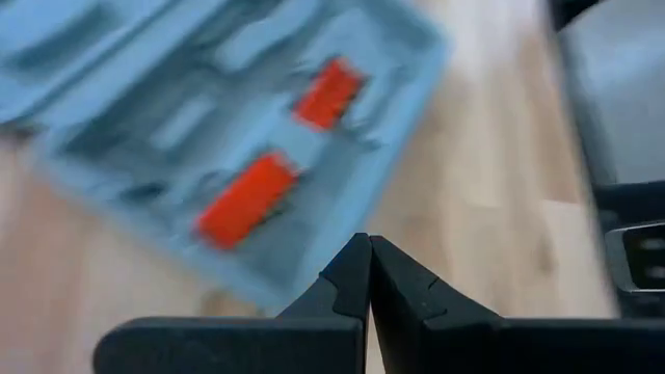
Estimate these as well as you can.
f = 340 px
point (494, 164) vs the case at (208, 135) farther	Point (494, 164).
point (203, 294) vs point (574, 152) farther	Point (574, 152).
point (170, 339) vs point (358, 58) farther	Point (358, 58).
